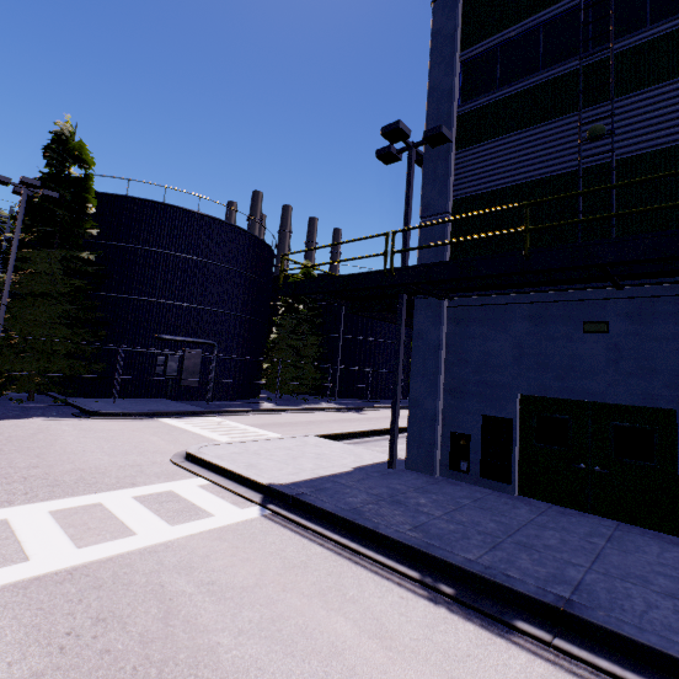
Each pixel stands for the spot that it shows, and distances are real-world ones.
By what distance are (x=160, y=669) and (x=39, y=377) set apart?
1979cm

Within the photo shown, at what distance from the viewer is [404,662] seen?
13.9 feet

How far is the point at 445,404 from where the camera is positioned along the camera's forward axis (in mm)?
10971

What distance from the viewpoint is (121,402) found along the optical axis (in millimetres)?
20883

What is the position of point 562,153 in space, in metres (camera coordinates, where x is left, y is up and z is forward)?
(-5.56, 4.67, 9.50)

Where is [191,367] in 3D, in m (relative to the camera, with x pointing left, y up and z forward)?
(9.34, -1.65, 25.08)

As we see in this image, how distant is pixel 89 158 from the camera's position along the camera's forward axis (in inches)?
791

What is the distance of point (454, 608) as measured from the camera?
17.2 feet

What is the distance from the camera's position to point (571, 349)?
354 inches

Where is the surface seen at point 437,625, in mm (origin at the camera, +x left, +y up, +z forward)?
(-1170, -3389, 4869)

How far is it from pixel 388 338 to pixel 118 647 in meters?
37.9

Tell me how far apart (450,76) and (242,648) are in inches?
560

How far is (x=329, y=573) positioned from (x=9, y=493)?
21.8 feet

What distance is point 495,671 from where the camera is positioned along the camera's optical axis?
4198 mm

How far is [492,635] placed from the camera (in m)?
4.77

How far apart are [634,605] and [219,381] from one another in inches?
975

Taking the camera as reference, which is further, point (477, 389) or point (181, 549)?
point (477, 389)

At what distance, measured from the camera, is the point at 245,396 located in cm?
2942

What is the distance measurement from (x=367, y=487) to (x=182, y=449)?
21.7 ft

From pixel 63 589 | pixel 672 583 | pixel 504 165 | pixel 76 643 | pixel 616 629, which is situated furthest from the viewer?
pixel 504 165

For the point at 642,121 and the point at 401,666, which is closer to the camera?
the point at 401,666

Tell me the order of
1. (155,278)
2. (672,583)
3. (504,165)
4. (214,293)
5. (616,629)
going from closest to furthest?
(616,629)
(672,583)
(504,165)
(155,278)
(214,293)

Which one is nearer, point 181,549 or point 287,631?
point 287,631
